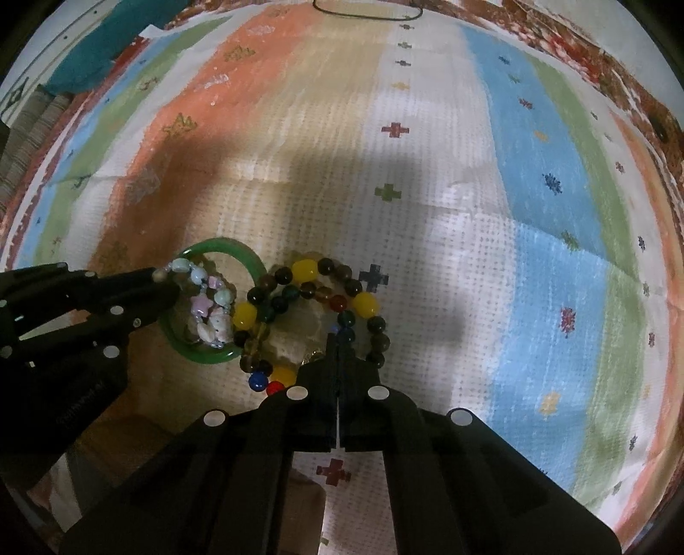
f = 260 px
**Find the distance between the point at (x=170, y=271) and the camera.**
About 13.1 centimetres.

**Okay, how far behind the point at (x=433, y=386) does the point at (x=318, y=183) sit?**
About 3.0 centimetres.

**What's the range from the camera to the point at (x=453, y=389)?**
About 12.5 centimetres.

**What is the distance between the point at (x=318, y=183) and the point at (x=306, y=454), measured point to point?**
About 16.1 centimetres.

**what is distance of the point at (x=528, y=264) to the camera**
About 13.8 centimetres.

